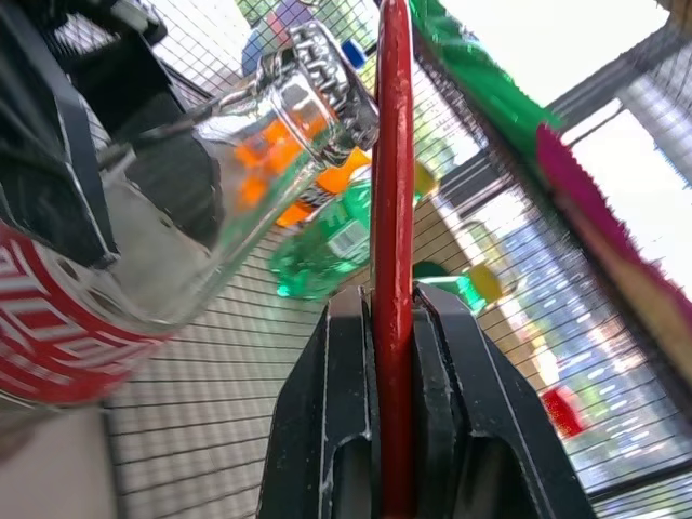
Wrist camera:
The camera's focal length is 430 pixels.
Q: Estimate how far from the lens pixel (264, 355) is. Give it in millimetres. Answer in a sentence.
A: Pixel (264, 355) lies at roughly 306 millimetres from the camera.
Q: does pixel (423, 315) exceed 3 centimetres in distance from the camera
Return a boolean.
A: True
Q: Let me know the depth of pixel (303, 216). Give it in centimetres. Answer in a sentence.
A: Seen from the camera, pixel (303, 216) lies at a depth of 44.2 centimetres.
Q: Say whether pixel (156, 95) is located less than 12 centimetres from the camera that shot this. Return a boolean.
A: False
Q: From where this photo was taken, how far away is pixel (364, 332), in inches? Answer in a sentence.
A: Pixel (364, 332) is at a depth of 2.9 inches.
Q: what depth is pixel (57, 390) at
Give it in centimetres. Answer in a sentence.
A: Measured from the camera, pixel (57, 390) is 12.8 centimetres away.
